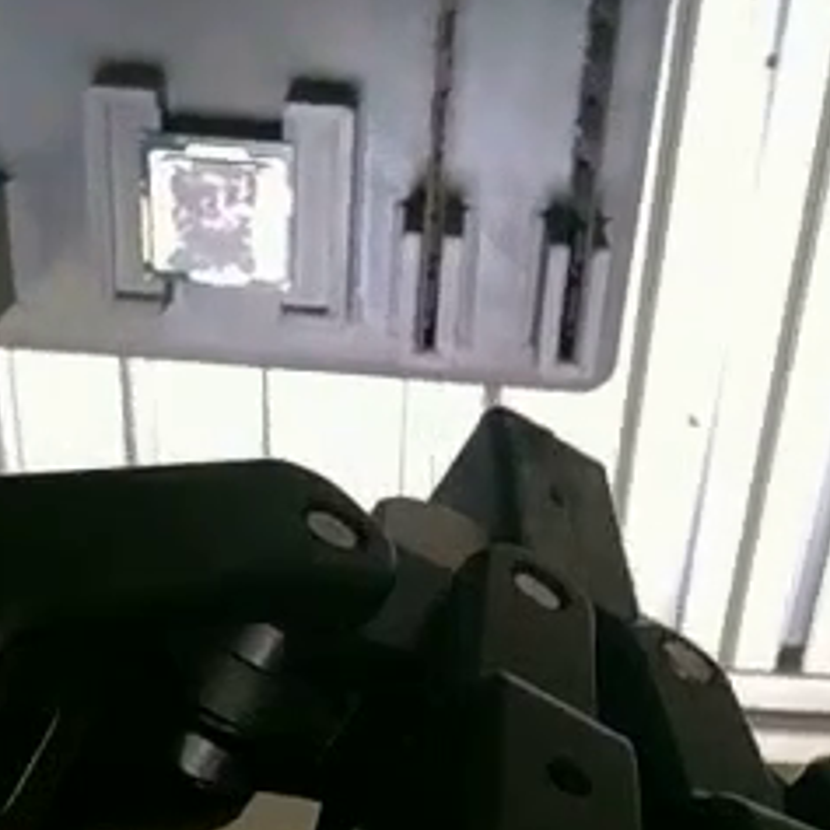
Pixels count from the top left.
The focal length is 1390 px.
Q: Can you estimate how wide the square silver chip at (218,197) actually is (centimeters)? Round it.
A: 4 cm
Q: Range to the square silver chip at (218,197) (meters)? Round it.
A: 0.34 m
